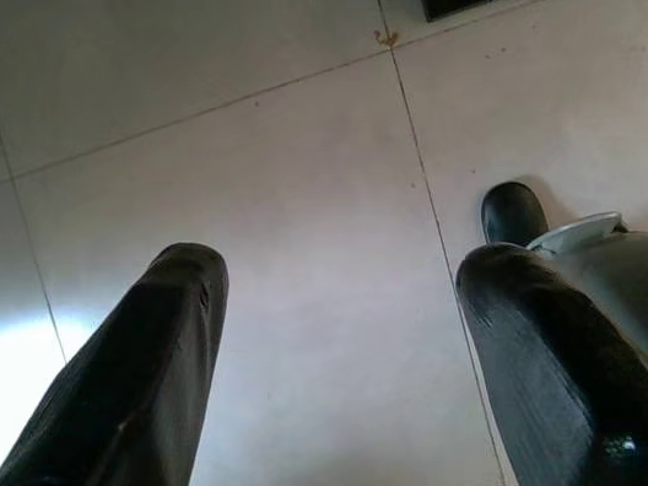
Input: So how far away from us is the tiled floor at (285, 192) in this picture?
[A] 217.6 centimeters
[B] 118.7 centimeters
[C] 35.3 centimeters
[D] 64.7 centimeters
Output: D
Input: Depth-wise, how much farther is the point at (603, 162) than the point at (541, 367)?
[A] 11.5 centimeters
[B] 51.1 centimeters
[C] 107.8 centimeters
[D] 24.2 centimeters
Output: B
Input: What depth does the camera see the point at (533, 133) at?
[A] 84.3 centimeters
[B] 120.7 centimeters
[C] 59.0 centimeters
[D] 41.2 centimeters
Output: C
